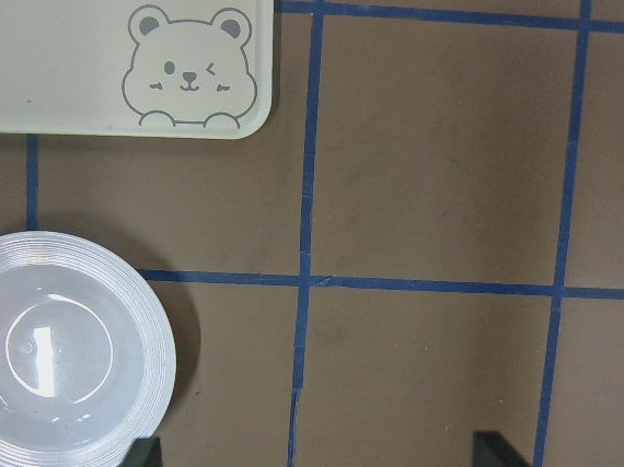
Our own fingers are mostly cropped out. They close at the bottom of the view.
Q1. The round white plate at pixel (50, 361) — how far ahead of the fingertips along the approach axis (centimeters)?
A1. 30.0 cm.

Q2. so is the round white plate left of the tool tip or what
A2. Yep.

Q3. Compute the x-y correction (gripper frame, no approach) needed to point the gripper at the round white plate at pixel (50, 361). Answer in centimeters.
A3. Left 21.9 cm, then down 6.0 cm.

